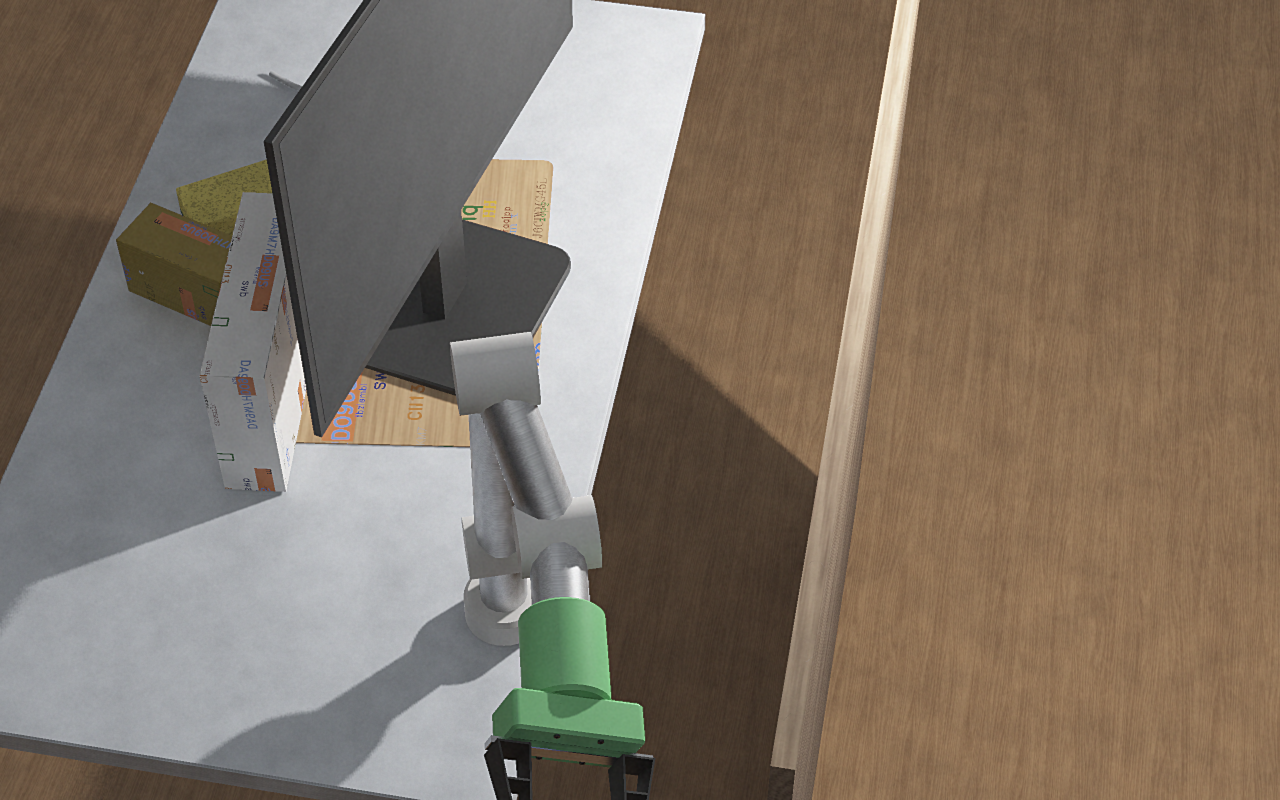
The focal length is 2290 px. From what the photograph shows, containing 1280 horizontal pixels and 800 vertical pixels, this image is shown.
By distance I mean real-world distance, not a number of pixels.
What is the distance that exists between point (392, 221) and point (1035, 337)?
1.69 meters

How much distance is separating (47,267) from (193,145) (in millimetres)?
1218

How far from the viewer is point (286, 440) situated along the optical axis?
219.5 cm

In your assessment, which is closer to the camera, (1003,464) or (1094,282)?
(1003,464)

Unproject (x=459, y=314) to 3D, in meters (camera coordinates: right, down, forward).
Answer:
(-0.184, -0.087, 2.339)

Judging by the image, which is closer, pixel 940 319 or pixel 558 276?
pixel 558 276

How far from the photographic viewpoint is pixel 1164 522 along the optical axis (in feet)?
10.91

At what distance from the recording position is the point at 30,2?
404.4 centimetres

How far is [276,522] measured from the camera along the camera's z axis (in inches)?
86.04

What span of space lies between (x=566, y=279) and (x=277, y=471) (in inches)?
15.33

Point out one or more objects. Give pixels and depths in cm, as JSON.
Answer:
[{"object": "monitor", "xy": [405, 189], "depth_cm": 209.1}]

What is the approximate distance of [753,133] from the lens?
3.84 m

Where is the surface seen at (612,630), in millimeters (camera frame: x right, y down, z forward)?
(-38, 322, 3204)

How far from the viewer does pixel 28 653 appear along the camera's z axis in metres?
2.09

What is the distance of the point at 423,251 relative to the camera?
2.19m

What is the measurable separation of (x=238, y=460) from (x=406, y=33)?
45.5cm

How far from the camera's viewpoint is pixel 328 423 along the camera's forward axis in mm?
2078
